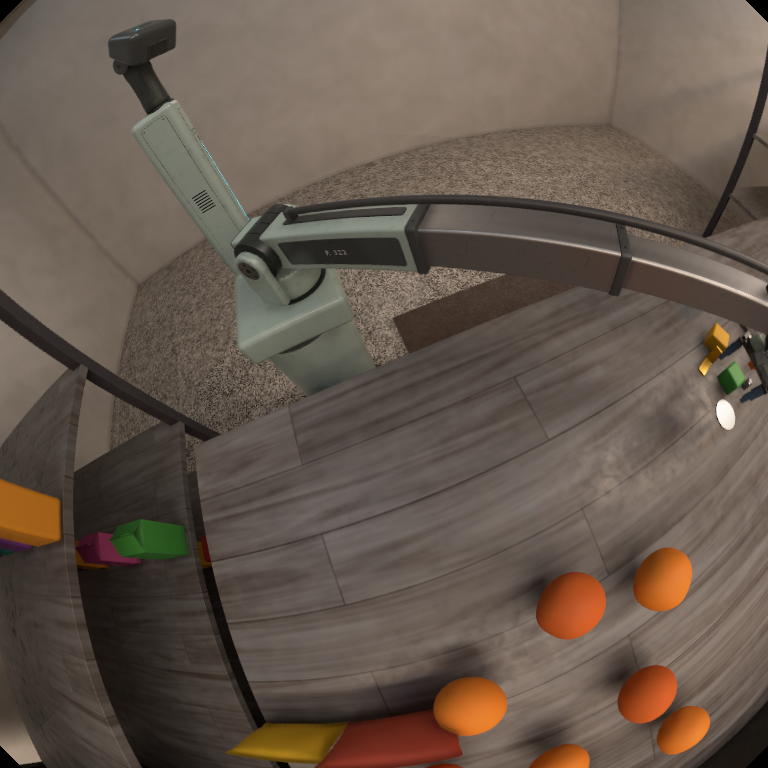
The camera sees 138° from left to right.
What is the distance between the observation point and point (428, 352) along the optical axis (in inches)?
25.32

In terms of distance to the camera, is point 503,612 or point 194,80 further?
point 194,80

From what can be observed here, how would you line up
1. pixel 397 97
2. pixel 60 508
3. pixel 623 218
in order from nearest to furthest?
pixel 623 218
pixel 60 508
pixel 397 97

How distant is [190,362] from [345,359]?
162.5cm

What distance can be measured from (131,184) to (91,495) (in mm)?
2686

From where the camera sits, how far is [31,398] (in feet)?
3.81

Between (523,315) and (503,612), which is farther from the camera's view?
(523,315)

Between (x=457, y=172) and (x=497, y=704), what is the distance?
10.096ft

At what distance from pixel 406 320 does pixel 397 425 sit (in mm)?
1146

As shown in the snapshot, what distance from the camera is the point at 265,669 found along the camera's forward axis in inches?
16.36

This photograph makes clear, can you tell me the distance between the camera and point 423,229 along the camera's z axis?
1.360ft

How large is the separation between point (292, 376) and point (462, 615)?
726mm

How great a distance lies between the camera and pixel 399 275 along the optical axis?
72.33 inches

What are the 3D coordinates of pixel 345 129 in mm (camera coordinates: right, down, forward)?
(-357, -2359, 2275)

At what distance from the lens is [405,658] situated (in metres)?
0.40

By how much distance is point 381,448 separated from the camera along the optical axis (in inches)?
22.72

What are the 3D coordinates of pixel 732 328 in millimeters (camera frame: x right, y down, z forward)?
(957, -152, 482)

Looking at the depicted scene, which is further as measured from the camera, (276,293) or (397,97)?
(397,97)

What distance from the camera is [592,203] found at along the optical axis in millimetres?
1845

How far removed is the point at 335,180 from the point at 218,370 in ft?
6.90

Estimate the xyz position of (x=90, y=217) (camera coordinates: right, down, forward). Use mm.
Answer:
(-2853, -1619, 1835)

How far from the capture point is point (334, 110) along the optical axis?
207.6cm

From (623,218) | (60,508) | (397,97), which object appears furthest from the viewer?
(397,97)
